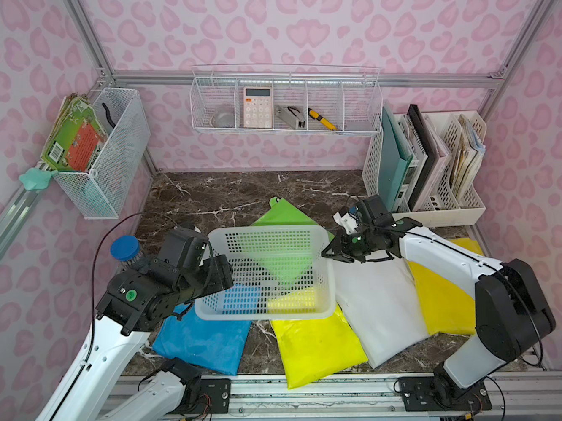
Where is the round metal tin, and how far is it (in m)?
(220, 119), 0.953 m
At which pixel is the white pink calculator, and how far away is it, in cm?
(258, 104), 96.6 cm
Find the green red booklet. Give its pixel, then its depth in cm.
(78, 133), 74.5 cm
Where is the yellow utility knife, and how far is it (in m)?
(312, 113), 1.007 m
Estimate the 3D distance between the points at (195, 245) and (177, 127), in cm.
73.9
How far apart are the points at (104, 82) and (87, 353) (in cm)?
79.3
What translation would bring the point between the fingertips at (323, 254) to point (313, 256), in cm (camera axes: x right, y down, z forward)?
-1.9, 2.0, 8.7
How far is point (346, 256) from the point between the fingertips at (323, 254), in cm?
10.0
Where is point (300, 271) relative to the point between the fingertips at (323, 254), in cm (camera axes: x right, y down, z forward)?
-6.0, 6.2, 6.9
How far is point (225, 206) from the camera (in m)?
1.124
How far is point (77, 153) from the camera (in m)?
0.755
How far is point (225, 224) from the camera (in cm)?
107.6
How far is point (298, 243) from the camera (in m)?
0.946
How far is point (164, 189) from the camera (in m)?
1.183
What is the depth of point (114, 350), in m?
0.402
